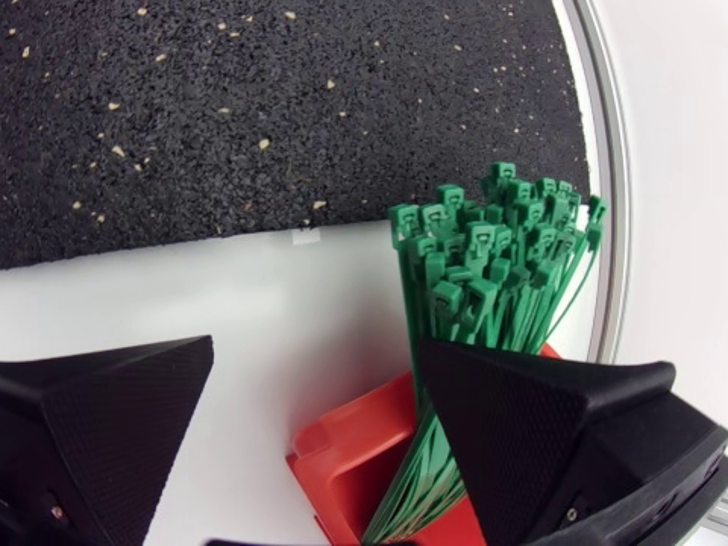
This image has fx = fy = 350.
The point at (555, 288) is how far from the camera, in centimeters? Its depth is about 13.2 centimeters.
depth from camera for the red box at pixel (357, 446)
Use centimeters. The depth is 12.6 centimeters.
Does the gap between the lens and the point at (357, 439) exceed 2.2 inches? Yep
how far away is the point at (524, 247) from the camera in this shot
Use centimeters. Depth: 11.1 centimeters.
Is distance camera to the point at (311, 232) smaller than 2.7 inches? Nope
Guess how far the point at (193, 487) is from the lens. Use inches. Its depth is about 6.3 inches.
